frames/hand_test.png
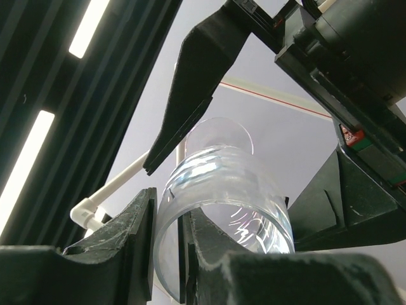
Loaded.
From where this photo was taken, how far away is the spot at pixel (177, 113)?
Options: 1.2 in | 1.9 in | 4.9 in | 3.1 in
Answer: 4.9 in
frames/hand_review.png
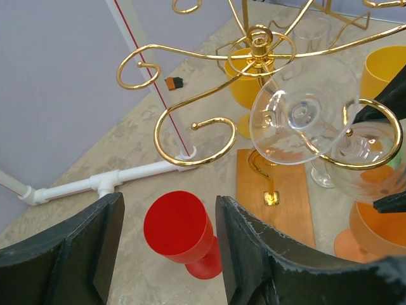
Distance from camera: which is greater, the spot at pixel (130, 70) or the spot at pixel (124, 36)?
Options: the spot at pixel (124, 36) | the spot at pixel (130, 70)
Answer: the spot at pixel (130, 70)
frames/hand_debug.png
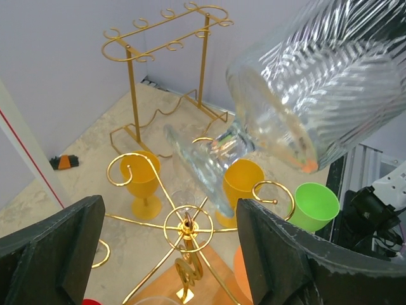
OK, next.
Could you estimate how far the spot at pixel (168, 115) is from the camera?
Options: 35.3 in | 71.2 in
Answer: 35.3 in
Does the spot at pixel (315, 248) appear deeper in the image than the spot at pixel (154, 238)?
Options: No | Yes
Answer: No
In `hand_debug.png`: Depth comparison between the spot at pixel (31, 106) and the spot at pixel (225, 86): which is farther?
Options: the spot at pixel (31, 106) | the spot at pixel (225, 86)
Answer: the spot at pixel (225, 86)
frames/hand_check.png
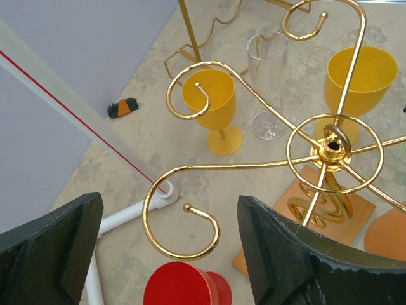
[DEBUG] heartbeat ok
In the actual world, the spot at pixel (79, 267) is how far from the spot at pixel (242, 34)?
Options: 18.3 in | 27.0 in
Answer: 27.0 in
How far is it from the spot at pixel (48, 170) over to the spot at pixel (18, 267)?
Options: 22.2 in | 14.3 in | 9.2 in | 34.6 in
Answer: 22.2 in
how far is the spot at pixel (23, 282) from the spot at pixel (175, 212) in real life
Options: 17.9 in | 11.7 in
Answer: 17.9 in
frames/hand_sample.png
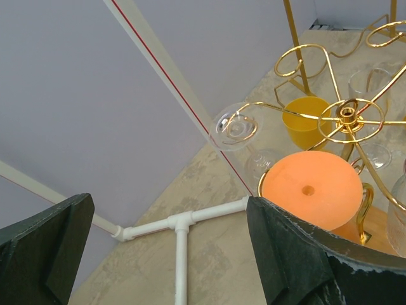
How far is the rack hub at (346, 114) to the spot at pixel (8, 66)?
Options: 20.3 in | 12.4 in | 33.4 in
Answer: 20.3 in
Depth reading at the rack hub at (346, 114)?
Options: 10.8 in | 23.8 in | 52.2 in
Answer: 10.8 in
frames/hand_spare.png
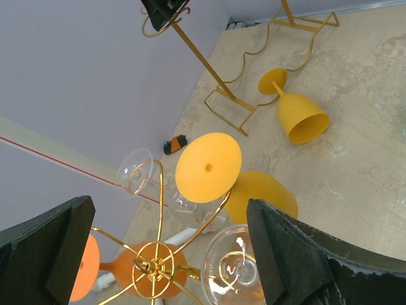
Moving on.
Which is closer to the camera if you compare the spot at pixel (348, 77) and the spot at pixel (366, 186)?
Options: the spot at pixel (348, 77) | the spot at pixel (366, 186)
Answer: the spot at pixel (366, 186)
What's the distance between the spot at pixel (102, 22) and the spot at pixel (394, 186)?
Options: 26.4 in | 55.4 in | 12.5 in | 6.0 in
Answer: 26.4 in
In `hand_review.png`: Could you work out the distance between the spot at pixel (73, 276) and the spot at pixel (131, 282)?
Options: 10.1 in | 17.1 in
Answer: 17.1 in
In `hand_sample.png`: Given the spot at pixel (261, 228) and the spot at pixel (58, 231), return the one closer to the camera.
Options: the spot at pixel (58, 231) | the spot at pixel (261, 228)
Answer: the spot at pixel (58, 231)
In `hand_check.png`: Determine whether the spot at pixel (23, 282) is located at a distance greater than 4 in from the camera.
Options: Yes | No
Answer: No
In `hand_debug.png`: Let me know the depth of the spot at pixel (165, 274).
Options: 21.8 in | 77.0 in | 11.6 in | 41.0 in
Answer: 21.8 in
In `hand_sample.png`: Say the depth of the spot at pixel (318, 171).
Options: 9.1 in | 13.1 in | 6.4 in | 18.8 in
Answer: 9.1 in
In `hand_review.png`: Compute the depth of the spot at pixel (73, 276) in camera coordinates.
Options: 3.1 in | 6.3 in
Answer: 3.1 in
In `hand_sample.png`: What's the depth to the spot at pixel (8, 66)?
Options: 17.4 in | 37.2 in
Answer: 17.4 in
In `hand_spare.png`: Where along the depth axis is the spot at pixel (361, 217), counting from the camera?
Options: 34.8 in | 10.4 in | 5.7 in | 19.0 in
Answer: 19.0 in
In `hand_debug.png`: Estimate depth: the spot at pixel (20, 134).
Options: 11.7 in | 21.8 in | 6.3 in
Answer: 11.7 in
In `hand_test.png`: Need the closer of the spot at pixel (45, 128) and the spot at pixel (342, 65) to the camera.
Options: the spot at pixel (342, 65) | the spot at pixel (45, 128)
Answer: the spot at pixel (342, 65)
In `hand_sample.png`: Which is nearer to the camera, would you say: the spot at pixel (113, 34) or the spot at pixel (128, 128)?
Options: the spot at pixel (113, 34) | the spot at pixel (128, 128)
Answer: the spot at pixel (113, 34)
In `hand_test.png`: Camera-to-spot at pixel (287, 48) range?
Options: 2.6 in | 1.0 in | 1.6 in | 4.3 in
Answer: 4.3 in
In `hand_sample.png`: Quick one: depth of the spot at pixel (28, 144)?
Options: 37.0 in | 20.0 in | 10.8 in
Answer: 20.0 in
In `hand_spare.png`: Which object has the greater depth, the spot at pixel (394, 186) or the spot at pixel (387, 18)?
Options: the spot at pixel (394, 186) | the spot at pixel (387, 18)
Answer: the spot at pixel (387, 18)
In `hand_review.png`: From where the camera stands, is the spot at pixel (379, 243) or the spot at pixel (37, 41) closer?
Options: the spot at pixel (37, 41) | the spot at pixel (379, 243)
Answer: the spot at pixel (379, 243)
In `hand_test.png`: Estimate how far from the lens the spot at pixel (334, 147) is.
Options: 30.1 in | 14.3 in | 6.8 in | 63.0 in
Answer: 30.1 in
